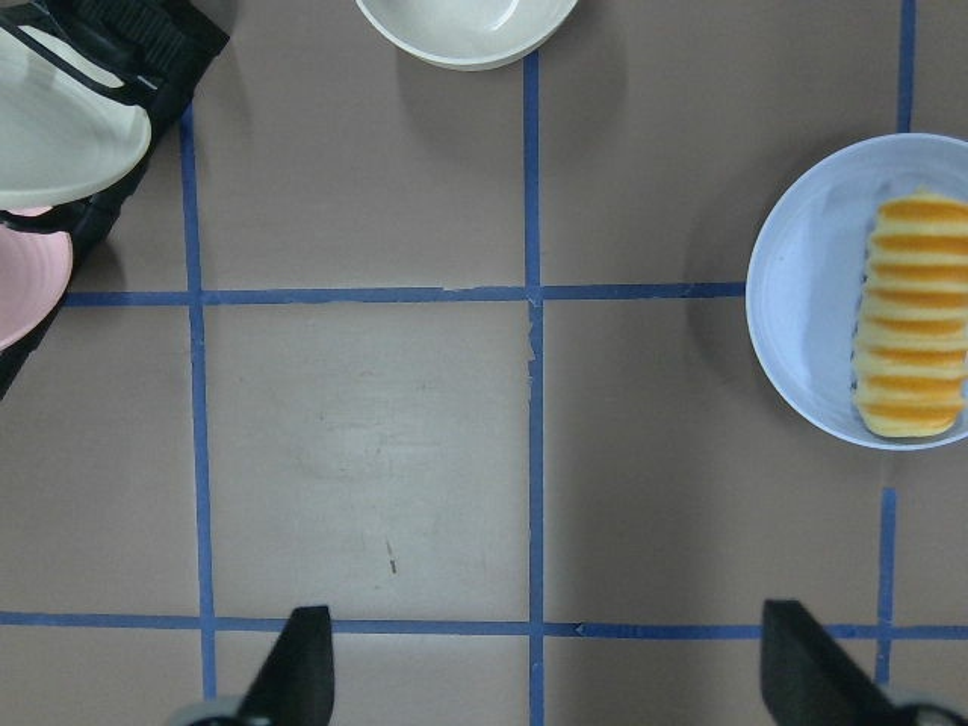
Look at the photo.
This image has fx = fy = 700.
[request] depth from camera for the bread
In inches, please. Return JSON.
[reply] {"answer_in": 17.1}
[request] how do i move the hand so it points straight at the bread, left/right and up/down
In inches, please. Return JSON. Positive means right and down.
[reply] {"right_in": 9.7, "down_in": -2.2}
